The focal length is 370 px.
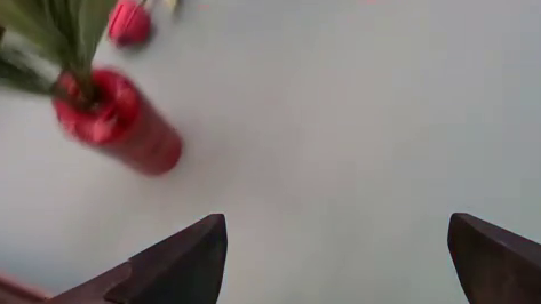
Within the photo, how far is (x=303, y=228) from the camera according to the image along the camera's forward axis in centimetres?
32.4

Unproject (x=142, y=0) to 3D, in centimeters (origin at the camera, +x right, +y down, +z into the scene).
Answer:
(-12.4, -14.8, 38.0)

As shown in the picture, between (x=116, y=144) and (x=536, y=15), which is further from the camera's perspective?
(x=536, y=15)

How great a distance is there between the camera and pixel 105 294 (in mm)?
64

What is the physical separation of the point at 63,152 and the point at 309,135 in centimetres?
22.0

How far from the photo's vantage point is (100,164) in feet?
1.122

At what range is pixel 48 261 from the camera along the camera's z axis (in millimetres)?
317

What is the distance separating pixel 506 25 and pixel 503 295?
0.410m

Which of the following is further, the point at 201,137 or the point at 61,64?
the point at 201,137

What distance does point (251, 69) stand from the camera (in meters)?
0.370

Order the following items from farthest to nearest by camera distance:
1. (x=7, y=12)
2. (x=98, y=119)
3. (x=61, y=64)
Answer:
(x=98, y=119)
(x=61, y=64)
(x=7, y=12)

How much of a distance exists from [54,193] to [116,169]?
5.4cm

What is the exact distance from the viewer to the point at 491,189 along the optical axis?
1.109 feet

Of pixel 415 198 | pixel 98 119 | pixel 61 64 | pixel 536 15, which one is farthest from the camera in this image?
pixel 536 15

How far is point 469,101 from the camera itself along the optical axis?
0.364 metres

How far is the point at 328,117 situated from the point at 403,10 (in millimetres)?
147

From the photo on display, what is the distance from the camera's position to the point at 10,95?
0.358m

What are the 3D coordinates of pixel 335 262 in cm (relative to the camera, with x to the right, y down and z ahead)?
(5.7, 9.6, 31.4)

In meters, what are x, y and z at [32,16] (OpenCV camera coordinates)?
(-0.091, -0.052, 0.152)

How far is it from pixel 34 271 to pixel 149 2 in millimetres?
262

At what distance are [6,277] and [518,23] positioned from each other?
0.547 m

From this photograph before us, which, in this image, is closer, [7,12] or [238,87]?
[7,12]

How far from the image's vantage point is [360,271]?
1.023 feet
